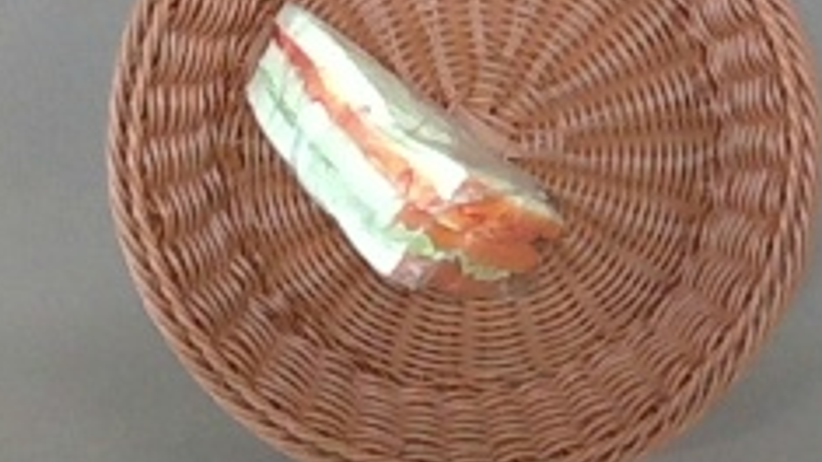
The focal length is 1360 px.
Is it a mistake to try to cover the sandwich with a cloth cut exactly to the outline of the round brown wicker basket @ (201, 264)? no
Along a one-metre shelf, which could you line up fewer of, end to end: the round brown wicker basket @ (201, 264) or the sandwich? the round brown wicker basket
